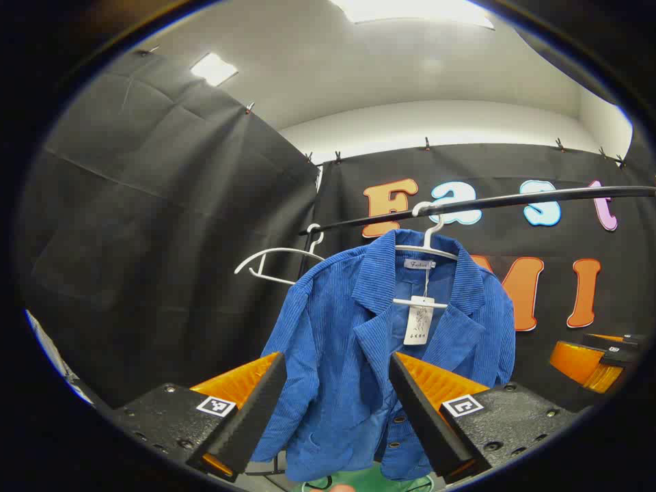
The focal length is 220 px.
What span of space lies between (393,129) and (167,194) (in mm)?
1978

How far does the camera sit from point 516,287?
1.714 feet

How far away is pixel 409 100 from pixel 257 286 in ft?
8.270

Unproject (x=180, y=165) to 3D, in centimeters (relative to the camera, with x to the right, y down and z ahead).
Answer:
(-49.6, -30.6, 56.2)

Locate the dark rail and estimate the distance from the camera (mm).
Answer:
[520,199], 223 mm

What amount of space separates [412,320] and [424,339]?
43 mm

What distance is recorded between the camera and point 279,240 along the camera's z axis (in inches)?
40.05

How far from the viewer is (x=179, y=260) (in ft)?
1.915

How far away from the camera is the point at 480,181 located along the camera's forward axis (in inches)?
29.31

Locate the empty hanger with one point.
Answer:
(274, 263)

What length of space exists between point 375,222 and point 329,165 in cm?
101.7

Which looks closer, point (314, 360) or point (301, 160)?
point (314, 360)

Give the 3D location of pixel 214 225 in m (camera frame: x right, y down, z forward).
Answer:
(-0.410, -0.085, 0.709)

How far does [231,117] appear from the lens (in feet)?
2.361

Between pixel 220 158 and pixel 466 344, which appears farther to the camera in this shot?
pixel 220 158

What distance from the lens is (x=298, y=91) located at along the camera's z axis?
1824 mm

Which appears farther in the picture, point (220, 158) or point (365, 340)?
point (220, 158)

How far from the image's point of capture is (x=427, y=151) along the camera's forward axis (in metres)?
0.944

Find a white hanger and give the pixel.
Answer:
[428,249]

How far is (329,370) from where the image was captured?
296mm

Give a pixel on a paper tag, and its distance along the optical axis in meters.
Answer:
(418, 320), 0.298 meters
